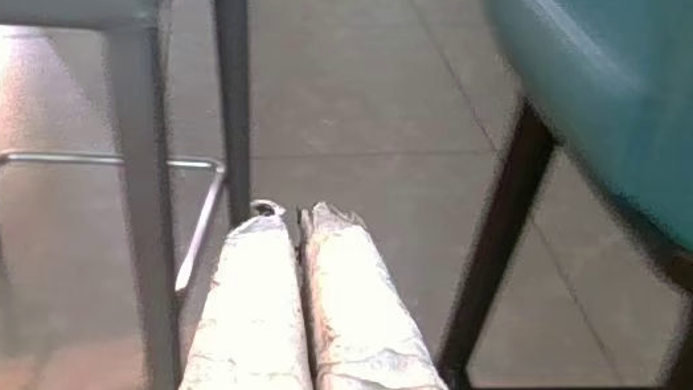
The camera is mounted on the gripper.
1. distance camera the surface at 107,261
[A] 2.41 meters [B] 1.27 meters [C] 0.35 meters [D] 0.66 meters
B
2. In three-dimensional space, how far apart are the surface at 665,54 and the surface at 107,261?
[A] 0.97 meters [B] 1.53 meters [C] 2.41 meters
A
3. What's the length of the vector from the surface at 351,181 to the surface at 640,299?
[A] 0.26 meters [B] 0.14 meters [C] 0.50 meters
C
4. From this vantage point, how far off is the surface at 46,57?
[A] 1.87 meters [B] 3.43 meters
A
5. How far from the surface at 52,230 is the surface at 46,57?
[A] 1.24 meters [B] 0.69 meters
B
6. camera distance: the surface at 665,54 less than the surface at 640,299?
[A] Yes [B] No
A
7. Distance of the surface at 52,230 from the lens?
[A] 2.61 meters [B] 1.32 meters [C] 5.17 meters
B
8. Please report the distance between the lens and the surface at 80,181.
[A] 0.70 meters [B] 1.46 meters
B
